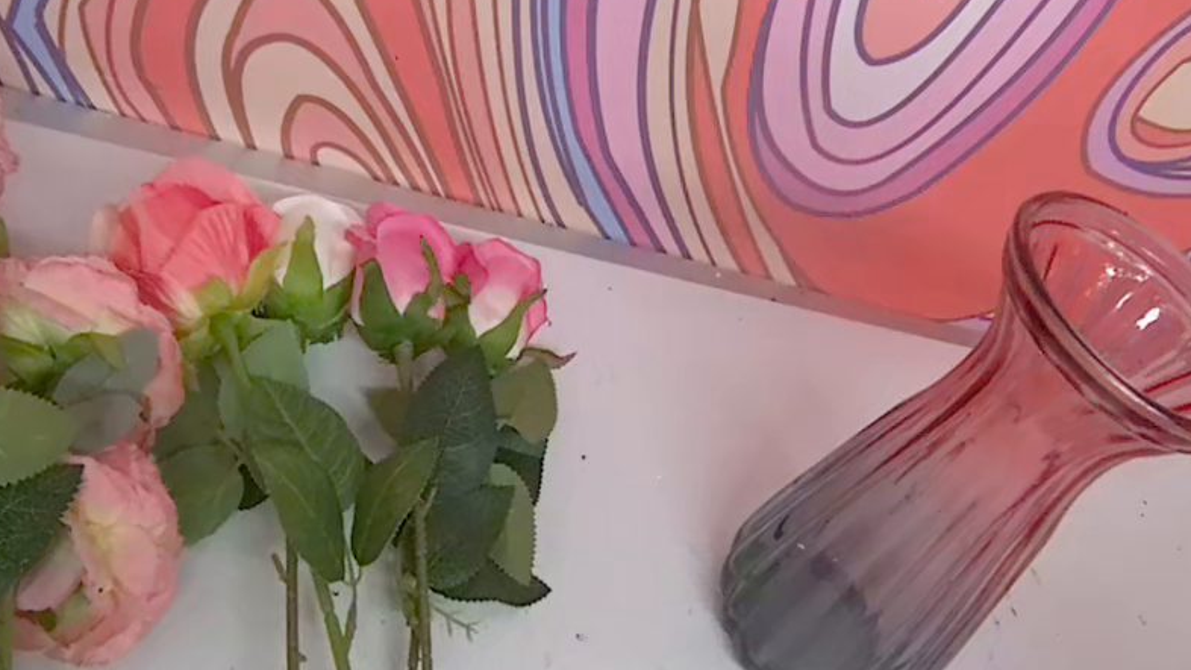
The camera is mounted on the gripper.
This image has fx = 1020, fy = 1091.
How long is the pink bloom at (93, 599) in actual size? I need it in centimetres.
About 6.8 centimeters

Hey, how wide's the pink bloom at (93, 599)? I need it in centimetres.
About 3.6 centimeters

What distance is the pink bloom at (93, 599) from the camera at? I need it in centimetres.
About 32.3 centimeters

